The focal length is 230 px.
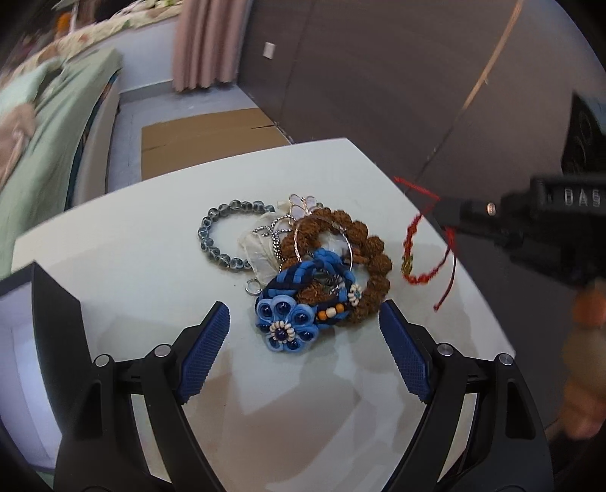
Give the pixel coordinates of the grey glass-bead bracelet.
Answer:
(224,242)

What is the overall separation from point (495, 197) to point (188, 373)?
2.039ft

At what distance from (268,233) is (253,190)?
5.6 centimetres

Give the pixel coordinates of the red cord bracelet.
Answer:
(420, 246)

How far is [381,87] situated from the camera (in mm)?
556

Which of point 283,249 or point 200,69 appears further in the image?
point 200,69

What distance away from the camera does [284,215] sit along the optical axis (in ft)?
0.595

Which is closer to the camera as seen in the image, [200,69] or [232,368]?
[232,368]

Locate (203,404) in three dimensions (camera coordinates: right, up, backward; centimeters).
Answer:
(-6.0, -9.7, -10.5)

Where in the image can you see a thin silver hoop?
(326,242)

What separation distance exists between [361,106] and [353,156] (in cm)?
51.5

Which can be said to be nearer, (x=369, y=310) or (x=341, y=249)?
(x=369, y=310)

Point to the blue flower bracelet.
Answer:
(292, 322)

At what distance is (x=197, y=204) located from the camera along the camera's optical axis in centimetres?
18.2

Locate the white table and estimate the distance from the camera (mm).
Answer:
[152, 265], 144 mm

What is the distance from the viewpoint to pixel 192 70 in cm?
100.3

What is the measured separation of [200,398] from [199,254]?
3.99 inches

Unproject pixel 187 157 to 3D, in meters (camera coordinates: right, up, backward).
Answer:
(-0.479, 0.356, -0.838)

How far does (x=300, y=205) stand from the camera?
194 mm

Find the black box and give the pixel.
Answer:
(57, 322)

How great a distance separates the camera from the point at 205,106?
1.103 metres

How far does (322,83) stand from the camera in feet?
2.426

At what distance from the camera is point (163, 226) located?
0.534ft
